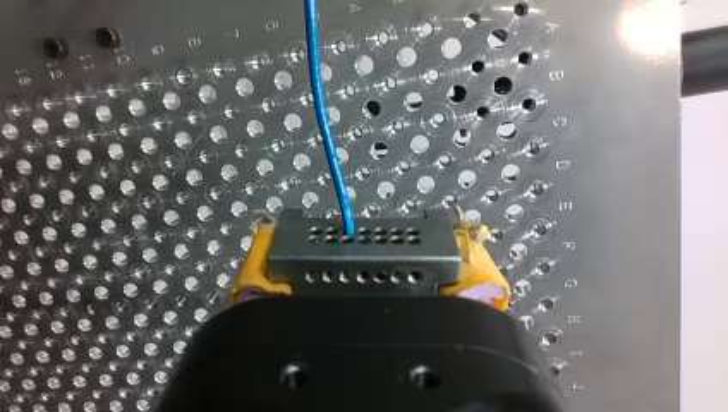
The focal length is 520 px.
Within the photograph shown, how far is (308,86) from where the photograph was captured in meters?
0.254

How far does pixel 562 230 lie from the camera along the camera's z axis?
273mm

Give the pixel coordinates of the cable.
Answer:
(328, 129)

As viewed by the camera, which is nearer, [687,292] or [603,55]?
[603,55]

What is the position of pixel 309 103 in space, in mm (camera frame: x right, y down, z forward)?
(-28, -58, 257)

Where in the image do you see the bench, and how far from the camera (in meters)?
[119,172], 0.283 meters

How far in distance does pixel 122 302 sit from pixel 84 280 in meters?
0.027

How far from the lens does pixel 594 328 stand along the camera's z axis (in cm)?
28.8

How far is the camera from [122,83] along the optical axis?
0.871 feet

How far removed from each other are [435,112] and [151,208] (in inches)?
6.42

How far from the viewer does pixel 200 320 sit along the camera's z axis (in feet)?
1.001

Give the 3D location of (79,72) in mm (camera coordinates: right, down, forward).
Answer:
(-147, -76, 267)

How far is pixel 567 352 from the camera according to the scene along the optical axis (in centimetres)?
29.6

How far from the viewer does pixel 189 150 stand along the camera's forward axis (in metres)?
0.271

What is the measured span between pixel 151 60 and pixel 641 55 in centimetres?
23.4

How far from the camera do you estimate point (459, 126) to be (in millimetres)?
264

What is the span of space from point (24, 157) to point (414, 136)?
216 millimetres
